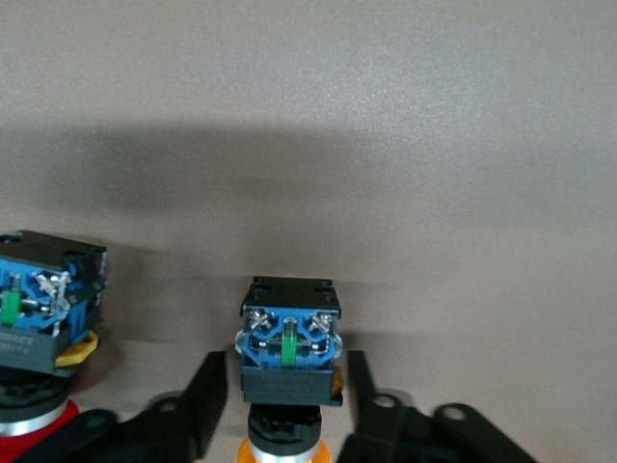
### Work out which of the point at (557, 276) and the point at (9, 285) is closer to the camera.
The point at (9, 285)

### Work out which of the point at (286, 417) and the point at (589, 389) is closer to the camera.
The point at (286, 417)

### how far is the point at (589, 389) from the point at (557, 276) in real life
(Unit: mm)
About 61 millimetres

### What's the distance between the point at (511, 245) and the point at (286, 417)? (Unit: mm)
About 111 millimetres

### How far does the camera sit from the point at (511, 245)? (Unit: mm)
About 150 millimetres

### What is the depth value of the point at (388, 292)? (Unit: mm)
About 153 millimetres

### What distance separates the point at (479, 160) from the camera? (Unit: mm)
About 141 millimetres

### Distance from the point at (479, 160) to the point at (388, 292)? (Unit: mm)
About 62 millimetres

